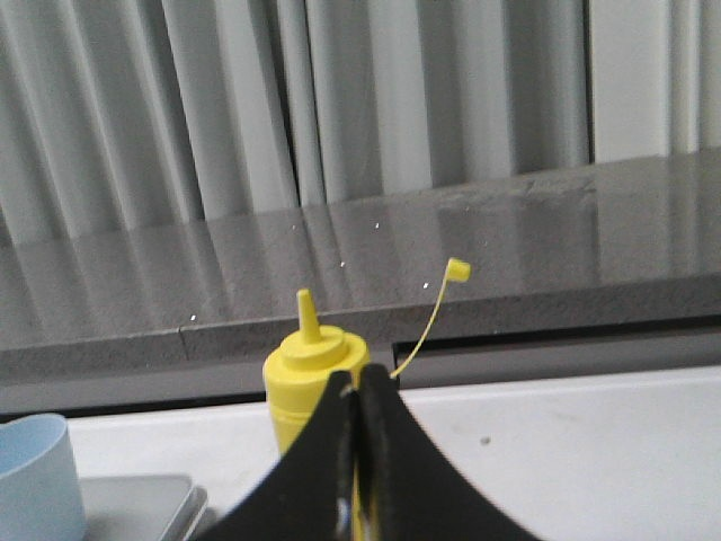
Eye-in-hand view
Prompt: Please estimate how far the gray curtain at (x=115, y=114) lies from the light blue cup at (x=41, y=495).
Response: ~1001 mm

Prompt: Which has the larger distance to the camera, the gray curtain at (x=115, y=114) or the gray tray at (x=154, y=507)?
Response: the gray curtain

